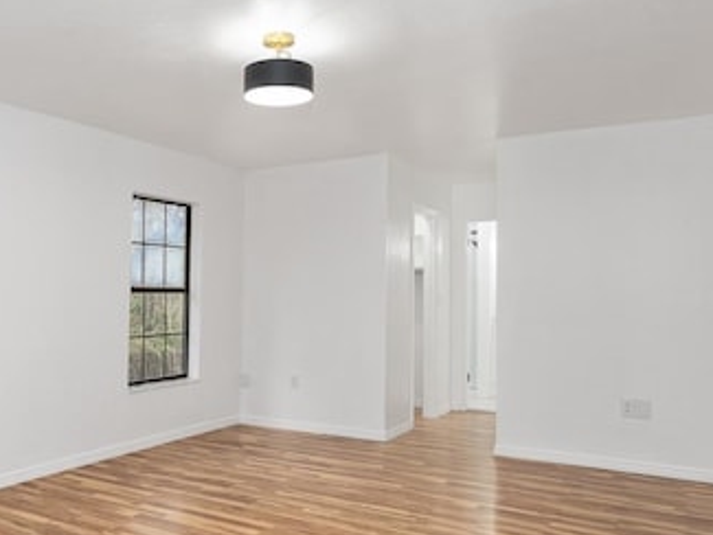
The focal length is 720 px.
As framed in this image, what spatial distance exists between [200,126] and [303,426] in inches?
118

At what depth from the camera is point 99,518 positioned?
3.84 meters

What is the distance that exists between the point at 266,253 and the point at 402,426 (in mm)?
2086

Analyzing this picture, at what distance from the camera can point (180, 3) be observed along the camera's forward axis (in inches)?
121

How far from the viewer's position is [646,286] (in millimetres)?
5625

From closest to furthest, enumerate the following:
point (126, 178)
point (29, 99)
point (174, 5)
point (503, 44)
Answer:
point (174, 5) → point (503, 44) → point (29, 99) → point (126, 178)

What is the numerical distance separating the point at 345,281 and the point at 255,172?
1.47m

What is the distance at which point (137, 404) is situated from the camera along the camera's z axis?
568 centimetres

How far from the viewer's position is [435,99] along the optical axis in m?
4.76

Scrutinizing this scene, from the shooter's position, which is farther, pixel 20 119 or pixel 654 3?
pixel 20 119

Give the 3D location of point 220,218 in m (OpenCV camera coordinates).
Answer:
(-1.31, -0.47, 6.77)

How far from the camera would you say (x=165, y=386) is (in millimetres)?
6018

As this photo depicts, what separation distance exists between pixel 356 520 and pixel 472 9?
271 cm

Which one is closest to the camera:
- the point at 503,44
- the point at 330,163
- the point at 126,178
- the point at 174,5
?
the point at 174,5

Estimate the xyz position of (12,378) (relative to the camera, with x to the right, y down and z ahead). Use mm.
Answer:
(-2310, 742, 4503)

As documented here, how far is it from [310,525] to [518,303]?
279cm

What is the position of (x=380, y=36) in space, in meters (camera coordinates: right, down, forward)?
(0.10, -1.11, 3.57)

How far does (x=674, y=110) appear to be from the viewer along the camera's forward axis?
530 cm

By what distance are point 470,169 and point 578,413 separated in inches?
106

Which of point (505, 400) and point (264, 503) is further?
point (505, 400)

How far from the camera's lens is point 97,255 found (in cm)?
530

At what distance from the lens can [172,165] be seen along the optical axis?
20.1 ft

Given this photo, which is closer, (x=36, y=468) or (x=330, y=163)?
(x=36, y=468)
